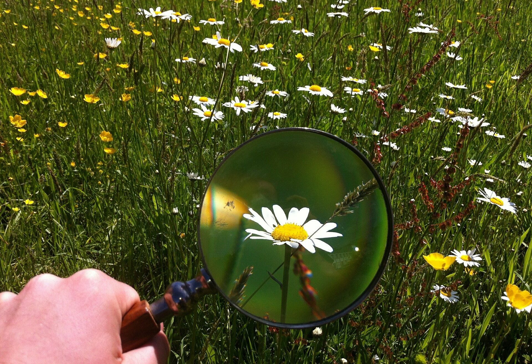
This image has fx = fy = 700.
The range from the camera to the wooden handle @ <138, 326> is three hundred nine millimetres.
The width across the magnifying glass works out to ninety-eight millimetres.
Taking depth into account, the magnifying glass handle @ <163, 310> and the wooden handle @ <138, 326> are fourteen millimetres apart.
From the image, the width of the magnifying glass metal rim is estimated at ninety-five millimetres.
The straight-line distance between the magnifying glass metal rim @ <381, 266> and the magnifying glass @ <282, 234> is fifty-one millimetres.
